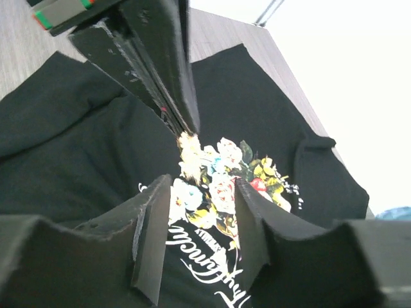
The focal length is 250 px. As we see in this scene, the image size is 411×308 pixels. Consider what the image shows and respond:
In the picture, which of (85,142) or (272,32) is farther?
(272,32)

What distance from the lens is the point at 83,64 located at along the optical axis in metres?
0.353

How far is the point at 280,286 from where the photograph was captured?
0.218 feet

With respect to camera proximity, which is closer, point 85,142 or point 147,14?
point 147,14

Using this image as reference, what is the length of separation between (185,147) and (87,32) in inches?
3.12

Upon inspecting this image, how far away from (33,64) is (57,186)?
176 mm

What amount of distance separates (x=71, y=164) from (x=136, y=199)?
0.220 metres

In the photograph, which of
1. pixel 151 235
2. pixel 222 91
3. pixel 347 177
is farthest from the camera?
pixel 347 177

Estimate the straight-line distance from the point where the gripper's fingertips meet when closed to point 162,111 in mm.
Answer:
49

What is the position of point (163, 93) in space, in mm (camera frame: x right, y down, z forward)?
(-24, -34, 140)

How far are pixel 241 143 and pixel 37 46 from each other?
1.129ft

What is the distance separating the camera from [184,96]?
0.139 metres

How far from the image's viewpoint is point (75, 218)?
264 mm

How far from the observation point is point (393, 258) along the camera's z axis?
0.031 metres

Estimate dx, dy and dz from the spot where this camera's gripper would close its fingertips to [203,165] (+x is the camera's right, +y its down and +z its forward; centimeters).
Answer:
(-0.1, 0.1, 24.3)

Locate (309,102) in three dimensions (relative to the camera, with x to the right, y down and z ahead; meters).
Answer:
(0.280, -0.138, 0.679)

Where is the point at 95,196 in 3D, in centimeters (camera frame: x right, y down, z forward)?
(-12.6, 4.9, 28.3)

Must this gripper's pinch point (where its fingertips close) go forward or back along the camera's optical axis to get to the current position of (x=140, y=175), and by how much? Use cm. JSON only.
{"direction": "forward", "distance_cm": 17.8}

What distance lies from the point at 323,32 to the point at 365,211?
46.1cm

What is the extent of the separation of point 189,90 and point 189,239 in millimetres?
227

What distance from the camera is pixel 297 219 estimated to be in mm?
85

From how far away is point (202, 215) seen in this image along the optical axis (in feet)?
1.141

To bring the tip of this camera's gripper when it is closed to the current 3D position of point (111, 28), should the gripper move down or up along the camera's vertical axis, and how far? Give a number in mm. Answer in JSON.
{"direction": "up", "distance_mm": 77}

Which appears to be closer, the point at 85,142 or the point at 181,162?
the point at 85,142

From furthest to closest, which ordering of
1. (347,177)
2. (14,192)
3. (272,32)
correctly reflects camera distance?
(272,32) → (347,177) → (14,192)

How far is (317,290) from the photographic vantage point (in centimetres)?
4.9

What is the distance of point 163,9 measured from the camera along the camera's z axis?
0.356ft
